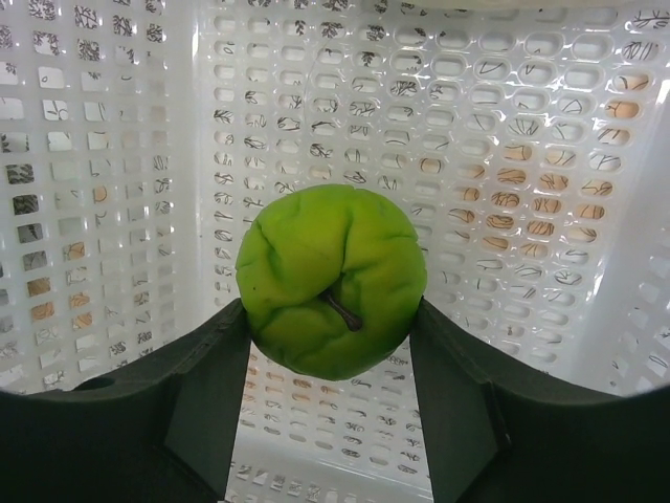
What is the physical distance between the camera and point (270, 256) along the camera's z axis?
125mm

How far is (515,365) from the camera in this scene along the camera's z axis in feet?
0.288

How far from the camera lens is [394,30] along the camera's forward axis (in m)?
0.158

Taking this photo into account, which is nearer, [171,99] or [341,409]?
[171,99]

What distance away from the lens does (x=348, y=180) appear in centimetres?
18.1

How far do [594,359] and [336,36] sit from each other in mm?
174

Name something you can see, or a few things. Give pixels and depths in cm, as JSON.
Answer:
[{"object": "white tray", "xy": [544, 127], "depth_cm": 15.5}, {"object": "green pepper", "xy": [331, 278], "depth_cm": 12.0}]

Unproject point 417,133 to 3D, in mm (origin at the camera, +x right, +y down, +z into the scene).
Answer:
(33, -50, 167)

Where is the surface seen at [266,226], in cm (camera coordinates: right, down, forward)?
(-2.1, -0.9, 12.6)

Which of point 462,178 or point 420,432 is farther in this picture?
point 462,178

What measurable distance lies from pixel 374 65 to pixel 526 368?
129mm

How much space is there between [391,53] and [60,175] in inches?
5.19

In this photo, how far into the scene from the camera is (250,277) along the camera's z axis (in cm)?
12.5

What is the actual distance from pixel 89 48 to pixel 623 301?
223 millimetres

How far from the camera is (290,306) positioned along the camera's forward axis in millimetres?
124

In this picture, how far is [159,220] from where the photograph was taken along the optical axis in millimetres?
189

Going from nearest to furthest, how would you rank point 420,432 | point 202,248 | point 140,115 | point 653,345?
point 420,432 < point 653,345 < point 140,115 < point 202,248

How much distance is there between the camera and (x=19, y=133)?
0.435ft
